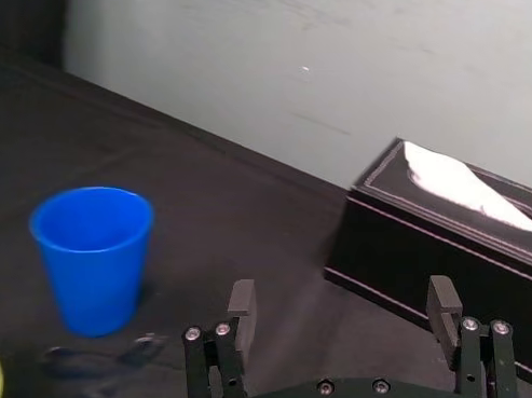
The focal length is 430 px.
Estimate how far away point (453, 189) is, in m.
0.339
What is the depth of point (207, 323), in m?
0.304
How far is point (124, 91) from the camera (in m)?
0.967
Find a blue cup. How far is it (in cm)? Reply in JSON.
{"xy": [91, 231], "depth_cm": 29.2}
